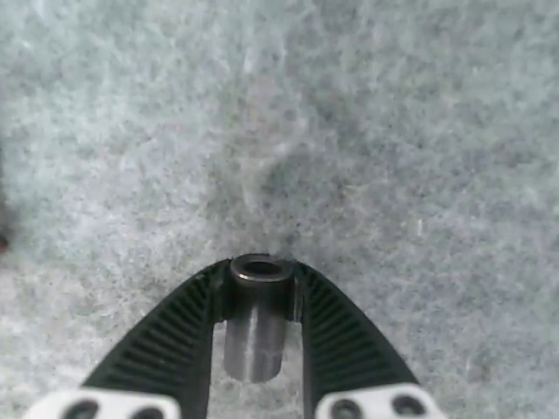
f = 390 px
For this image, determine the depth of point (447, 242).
Depth: 0.120m.
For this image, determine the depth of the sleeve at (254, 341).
Depth: 0.113m.
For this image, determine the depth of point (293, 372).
Depth: 0.133m.
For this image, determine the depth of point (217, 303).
Depth: 0.109m.
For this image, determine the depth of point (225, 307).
Depth: 0.111m.
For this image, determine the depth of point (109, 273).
Depth: 0.129m.
